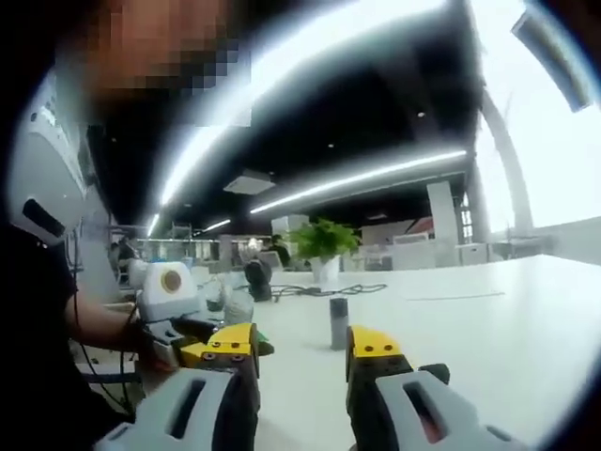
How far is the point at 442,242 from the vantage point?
1.15m

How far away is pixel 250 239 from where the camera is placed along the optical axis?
5333 millimetres

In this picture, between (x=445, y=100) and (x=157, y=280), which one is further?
(x=445, y=100)

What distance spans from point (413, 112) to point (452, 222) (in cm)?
318.4

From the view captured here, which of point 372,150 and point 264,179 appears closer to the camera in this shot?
point 372,150

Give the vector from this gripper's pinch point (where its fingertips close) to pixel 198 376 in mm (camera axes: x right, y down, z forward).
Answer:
(-51, -4, -79)

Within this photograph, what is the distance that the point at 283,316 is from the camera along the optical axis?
0.45 meters

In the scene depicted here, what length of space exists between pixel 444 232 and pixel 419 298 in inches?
188.36

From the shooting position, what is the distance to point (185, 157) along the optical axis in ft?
8.86

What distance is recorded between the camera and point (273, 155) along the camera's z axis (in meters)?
3.23

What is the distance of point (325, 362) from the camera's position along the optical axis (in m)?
0.23

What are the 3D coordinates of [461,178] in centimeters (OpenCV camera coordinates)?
(411.8, -146.0, 409.0)

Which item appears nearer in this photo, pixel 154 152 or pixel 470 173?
pixel 154 152

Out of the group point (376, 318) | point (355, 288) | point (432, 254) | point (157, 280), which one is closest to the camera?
point (157, 280)

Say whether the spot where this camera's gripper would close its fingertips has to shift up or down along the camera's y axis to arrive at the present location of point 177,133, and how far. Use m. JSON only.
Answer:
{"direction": "up", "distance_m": 1.460}

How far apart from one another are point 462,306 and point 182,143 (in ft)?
11.21

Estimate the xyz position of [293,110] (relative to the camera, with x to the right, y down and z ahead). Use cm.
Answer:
(-20.9, -155.7, 220.3)

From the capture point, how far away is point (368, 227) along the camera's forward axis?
537.9cm

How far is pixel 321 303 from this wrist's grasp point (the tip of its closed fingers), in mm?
467

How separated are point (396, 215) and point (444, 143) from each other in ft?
8.50

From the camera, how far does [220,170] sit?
3.48 metres

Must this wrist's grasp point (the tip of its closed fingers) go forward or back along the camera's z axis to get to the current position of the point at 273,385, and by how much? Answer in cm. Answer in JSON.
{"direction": "forward", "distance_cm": 4.4}

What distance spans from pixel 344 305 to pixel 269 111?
2582 millimetres

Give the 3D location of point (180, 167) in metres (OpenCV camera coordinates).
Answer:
(-2.380, -1.184, 2.968)

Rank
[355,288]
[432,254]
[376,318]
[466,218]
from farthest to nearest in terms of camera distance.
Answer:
[466,218], [432,254], [355,288], [376,318]

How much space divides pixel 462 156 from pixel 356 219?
3.36m

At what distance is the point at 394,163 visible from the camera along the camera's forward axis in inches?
141.37
